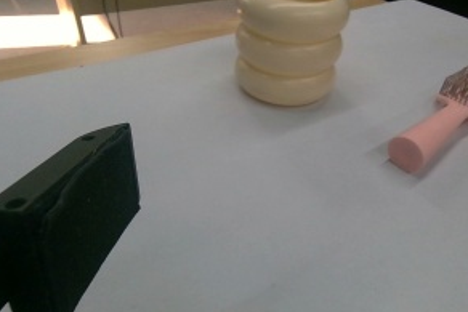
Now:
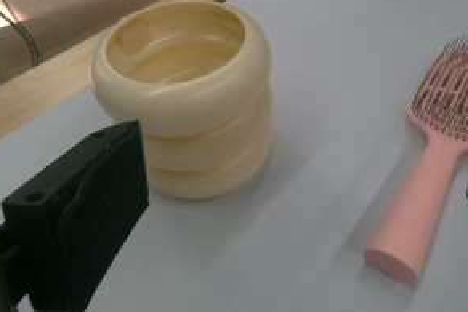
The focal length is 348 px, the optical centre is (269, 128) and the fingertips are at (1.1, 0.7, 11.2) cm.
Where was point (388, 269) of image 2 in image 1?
[404, 160]
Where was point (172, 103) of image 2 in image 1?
[283, 13]
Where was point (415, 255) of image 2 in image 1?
[428, 147]
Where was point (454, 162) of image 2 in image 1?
[464, 118]
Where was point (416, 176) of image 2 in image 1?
[434, 116]
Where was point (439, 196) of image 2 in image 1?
[448, 131]
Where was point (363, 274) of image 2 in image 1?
[383, 166]
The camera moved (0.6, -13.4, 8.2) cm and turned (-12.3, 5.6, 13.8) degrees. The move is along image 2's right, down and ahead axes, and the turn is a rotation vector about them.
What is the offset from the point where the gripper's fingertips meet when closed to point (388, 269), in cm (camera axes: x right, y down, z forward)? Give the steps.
In image 1: (404, 160)
Lens distortion: small
Corrected for the turn = (404, 160) rotated by (12.3, -5.6, -13.8) degrees = (363, 57)
Parallax in y = 57 - 269 = -212 px
Pixels from centre = 57 - 128 = -71 px
Depth = (focal length × move down - pixels from centre × move ahead) / parallax = (348 × (-13.4) - (-71) × 8.2) / (-212) = (-4663.2 - (-582.2)) / (-212) = -4081 / (-212) = 19.2 cm
Right of the camera = (x - centre x) × depth / focal length = (388 - 269) × 19.2 / 348 = 6.6 cm
Down from the camera = (y - centre y) × depth / focal length = (269 - 128) × 19.2 / 348 = 7.8 cm
Offset = (right, down, depth) - fingertips = (6.6, 7.8, 19.2) - (1.1, 0.7, 11.2) = (5.5, 7.1, 8.0) cm
Is that point where the fingertips would close? no
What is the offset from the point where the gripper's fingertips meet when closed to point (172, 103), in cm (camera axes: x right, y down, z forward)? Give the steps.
In image 1: (283, 13)
Lens distortion: small
Corrected for the turn = (283, 13) rotated by (12.3, -5.6, -13.8) degrees = (208, -74)
Parallax in y = -74 - 103 = -177 px
Pixels from centre = -74 - 128 = -202 px
Depth = (focal length × move down - pixels from centre × move ahead) / parallax = (348 × (-13.4) - (-202) × 8.2) / (-177) = (-4663.2 - (-1656.4)) / (-177) = -3006.8 / (-177) = 17.0 cm
Right of the camera = (x - centre x) × depth / focal length = (172 - 269) × 17.0 / 348 = -4.7 cm
Down from the camera = (y - centre y) × depth / focal length = (103 - 128) × 17.0 / 348 = -1.2 cm
Offset = (right, down, depth) - fingertips = (-4.7, -1.2, 17.0) - (1.1, 0.7, 11.2) = (-5.8, -1.9, 5.8) cm
Is that point where the fingertips would close? no
